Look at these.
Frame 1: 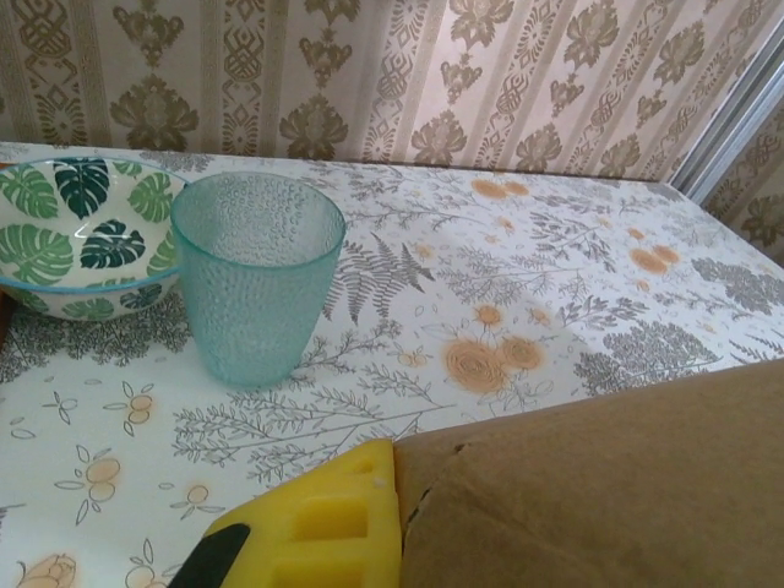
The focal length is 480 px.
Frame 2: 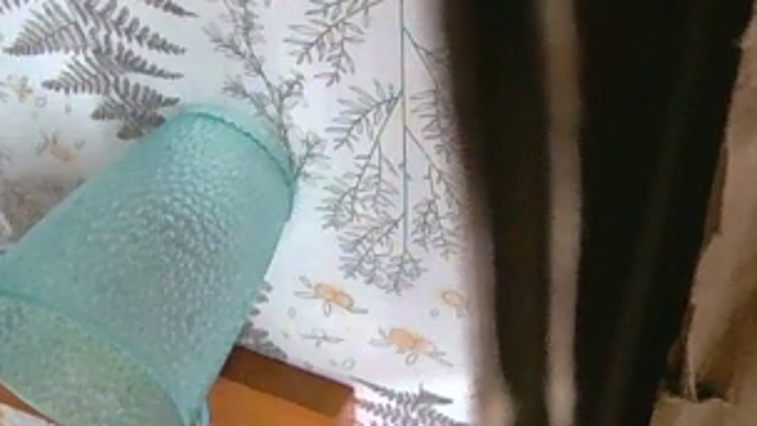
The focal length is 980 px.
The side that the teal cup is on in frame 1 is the left.
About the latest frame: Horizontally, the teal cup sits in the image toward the left.
